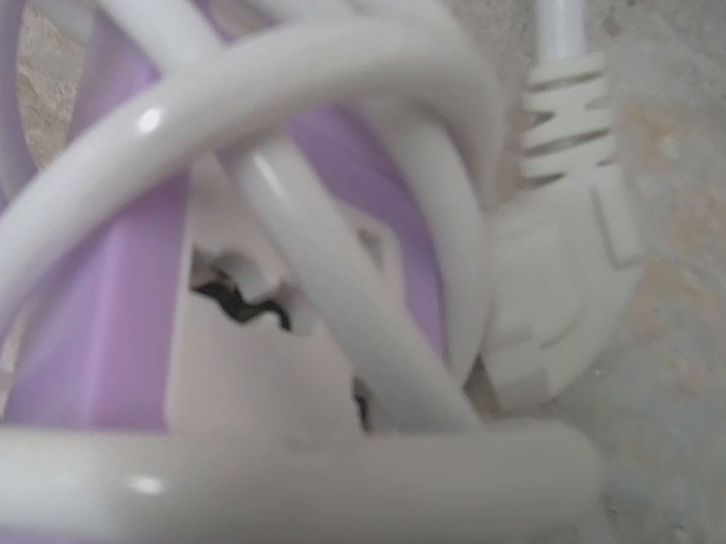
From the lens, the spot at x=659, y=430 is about 14 cm away.
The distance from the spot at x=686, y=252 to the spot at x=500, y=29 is 7 cm.
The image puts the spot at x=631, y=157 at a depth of 17 cm.
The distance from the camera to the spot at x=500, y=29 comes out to 17 cm.
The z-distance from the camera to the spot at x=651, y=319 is 15 cm.
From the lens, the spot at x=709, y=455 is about 15 cm away.
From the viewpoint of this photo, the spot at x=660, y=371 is 15 cm away.
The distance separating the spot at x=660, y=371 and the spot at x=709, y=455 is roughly 2 cm.
